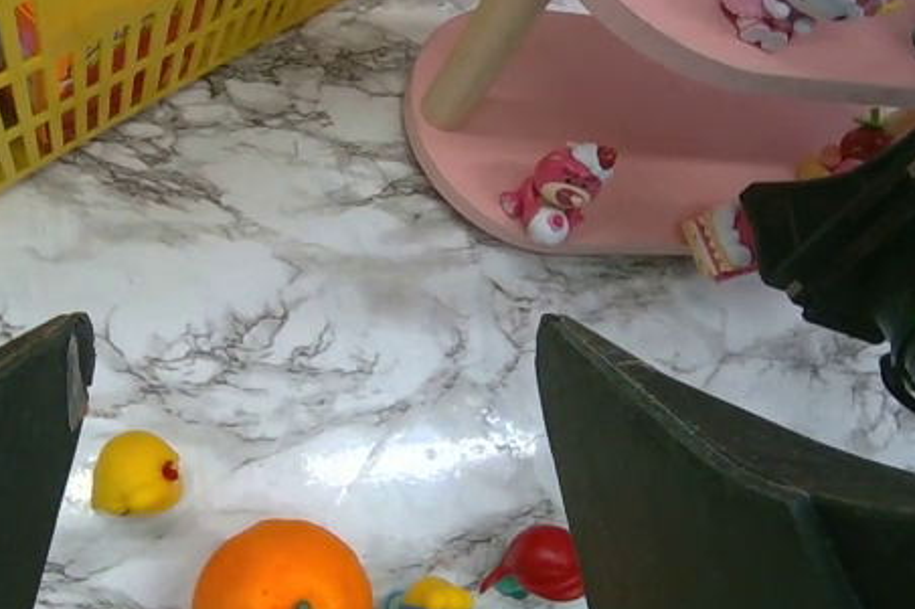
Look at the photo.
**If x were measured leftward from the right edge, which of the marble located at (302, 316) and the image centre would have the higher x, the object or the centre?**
the object

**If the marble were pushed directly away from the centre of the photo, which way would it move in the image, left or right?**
left

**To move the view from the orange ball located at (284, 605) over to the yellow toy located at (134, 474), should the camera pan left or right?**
left

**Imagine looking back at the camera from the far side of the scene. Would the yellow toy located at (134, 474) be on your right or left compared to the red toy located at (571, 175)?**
right

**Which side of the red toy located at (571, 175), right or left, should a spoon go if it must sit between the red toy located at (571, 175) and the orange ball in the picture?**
left

